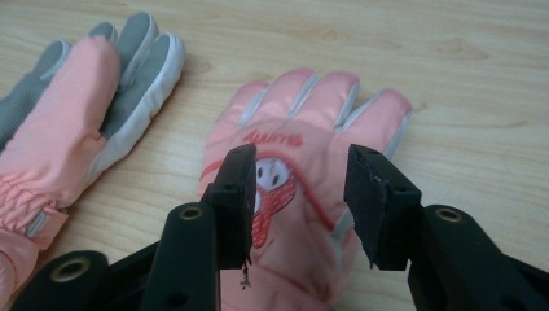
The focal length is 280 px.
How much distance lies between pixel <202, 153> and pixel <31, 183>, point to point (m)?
About 0.091 metres.

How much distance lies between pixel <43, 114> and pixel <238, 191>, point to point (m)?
About 0.148 metres.

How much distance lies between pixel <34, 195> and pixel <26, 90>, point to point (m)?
About 0.080 metres.

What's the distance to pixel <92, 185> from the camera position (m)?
About 0.182 metres.

